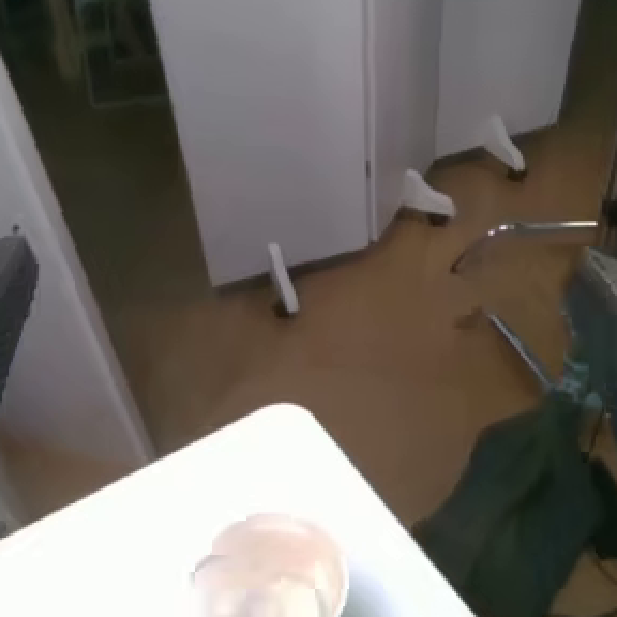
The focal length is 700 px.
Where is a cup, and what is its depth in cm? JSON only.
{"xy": [273, 579], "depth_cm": 34.2}
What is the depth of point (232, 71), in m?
1.328
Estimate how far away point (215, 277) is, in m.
1.631
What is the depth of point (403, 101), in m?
1.604
